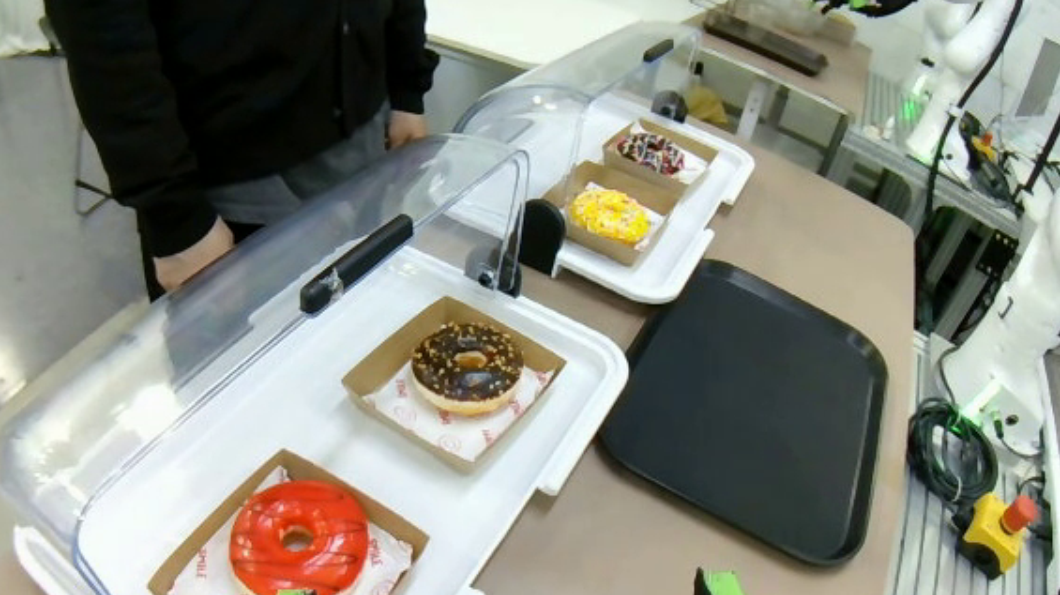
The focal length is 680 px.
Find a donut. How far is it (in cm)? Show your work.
Position in the image: (299, 537)
Edges: (231, 538), (368, 543)
Size in pixels = sqrt((368 - 231)^2 + (543 - 538)^2) = 137 px
Real size ≈ 9.2 cm
Depth = focal length * real size / size in pixels = 680 * 9.2 / 137 = 45.7 cm
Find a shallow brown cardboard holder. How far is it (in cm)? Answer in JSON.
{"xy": [391, 520], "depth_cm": 45.8}
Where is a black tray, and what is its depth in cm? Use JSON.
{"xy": [749, 406], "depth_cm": 60.9}
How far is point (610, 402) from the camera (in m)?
0.560
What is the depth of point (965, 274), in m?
1.639
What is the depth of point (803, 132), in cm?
267.2
